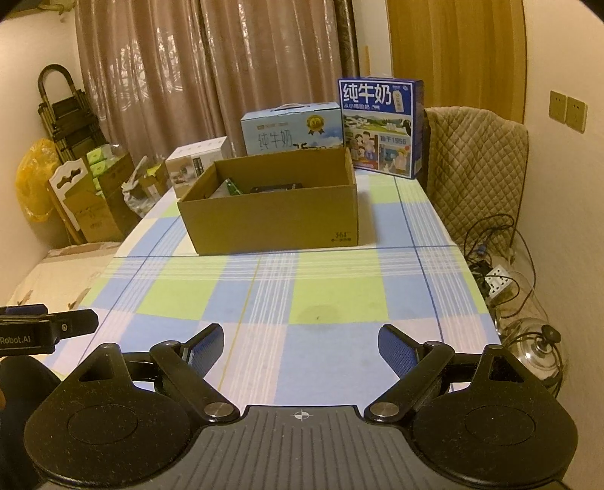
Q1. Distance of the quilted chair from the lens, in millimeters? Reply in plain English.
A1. It's roughly 759 millimeters from the lens.

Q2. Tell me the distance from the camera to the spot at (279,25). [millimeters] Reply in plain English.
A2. I'd say 1178 millimeters.

